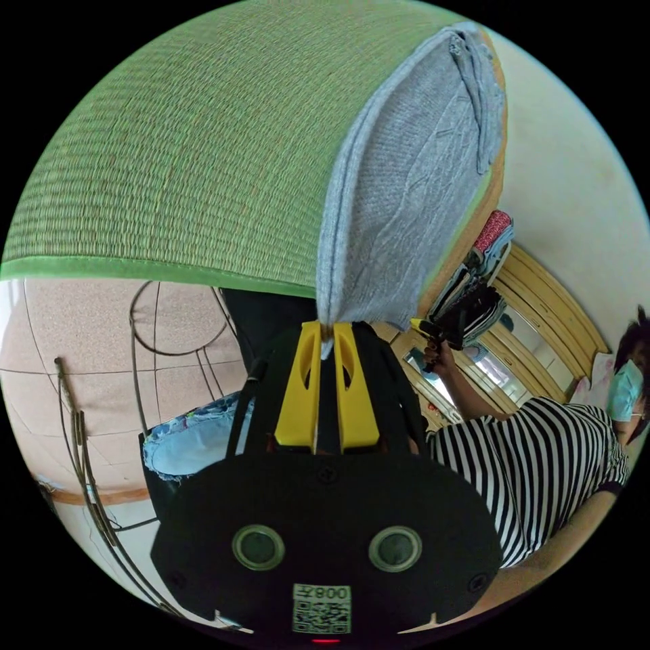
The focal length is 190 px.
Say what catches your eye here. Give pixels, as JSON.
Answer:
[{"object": "black-and-white striped shirt", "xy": [535, 467]}, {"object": "green woven mat", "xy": [183, 156]}]

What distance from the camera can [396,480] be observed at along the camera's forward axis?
0.04 meters

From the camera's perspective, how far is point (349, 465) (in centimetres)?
4.9

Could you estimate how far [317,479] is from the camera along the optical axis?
4.6 centimetres

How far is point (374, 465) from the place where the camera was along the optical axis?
0.160ft

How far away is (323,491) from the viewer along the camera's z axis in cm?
4.3

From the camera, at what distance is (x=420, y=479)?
0.04 metres

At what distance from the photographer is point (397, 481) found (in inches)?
1.74

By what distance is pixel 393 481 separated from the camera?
0.04 meters
